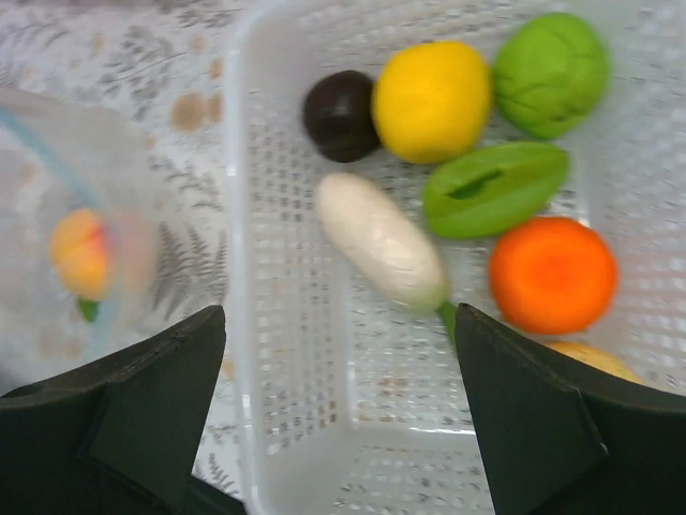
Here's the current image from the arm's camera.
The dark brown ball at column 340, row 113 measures 5.0 cm across.
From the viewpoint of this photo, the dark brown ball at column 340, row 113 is 29.0 cm away.
